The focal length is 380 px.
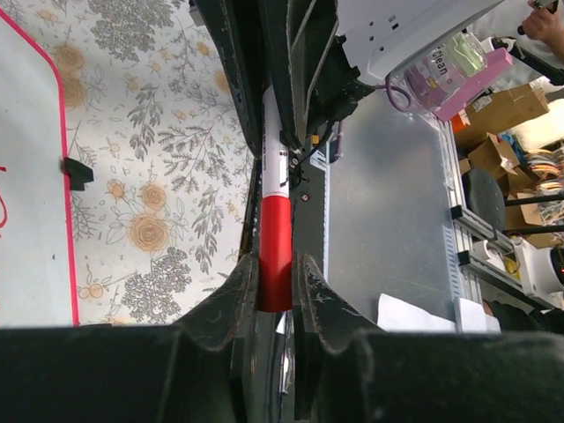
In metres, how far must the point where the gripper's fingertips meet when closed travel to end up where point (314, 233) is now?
0.396

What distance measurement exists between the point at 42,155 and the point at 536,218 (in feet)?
9.986

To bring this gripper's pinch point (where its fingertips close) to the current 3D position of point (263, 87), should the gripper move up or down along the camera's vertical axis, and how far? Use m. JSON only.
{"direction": "up", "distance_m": 0.070}

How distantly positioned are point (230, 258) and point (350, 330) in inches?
14.88

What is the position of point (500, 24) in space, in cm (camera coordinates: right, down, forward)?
(77.2, -66.2, 132.6)

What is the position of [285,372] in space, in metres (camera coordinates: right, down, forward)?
(0.005, 0.184, 0.430)

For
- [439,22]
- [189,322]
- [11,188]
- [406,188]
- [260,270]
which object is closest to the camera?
[189,322]

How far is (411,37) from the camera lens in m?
0.425

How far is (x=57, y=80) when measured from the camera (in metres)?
0.352

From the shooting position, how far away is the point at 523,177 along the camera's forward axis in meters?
2.903

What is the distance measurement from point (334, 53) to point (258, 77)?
14.32 inches

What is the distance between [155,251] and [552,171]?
3.540m

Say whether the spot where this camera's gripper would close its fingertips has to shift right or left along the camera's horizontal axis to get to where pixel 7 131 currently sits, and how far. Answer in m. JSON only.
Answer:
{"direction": "left", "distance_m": 0.195}

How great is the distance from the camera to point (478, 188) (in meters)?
1.505

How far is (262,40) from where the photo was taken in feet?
0.498

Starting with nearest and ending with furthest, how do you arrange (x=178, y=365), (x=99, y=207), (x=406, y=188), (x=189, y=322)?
1. (x=178, y=365)
2. (x=189, y=322)
3. (x=99, y=207)
4. (x=406, y=188)

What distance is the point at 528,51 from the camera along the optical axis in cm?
123.7

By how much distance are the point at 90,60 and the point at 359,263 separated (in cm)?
44.5

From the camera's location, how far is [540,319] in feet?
3.229

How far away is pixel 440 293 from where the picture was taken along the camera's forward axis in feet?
2.304

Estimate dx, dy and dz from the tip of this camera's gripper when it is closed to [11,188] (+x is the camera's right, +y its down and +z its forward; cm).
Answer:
(-18.6, -3.6, 11.1)

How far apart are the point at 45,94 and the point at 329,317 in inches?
13.74

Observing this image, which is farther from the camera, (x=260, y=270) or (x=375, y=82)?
(x=375, y=82)

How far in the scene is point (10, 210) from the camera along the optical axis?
0.256 metres

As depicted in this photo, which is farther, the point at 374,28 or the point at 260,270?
the point at 374,28

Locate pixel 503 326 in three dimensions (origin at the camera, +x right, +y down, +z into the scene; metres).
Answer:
(0.509, 0.264, 0.854)

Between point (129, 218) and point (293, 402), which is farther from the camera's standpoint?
point (293, 402)
